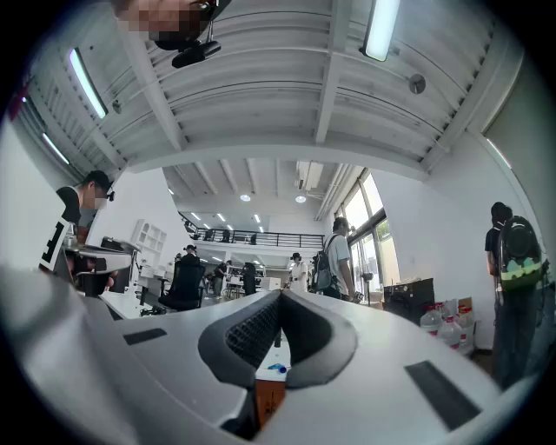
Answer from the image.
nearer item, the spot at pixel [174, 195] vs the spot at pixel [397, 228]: the spot at pixel [397, 228]
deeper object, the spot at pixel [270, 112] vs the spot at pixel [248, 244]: the spot at pixel [248, 244]
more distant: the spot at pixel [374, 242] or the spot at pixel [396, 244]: the spot at pixel [374, 242]
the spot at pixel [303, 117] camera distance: 4 feet
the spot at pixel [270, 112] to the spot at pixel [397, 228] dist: 10 feet
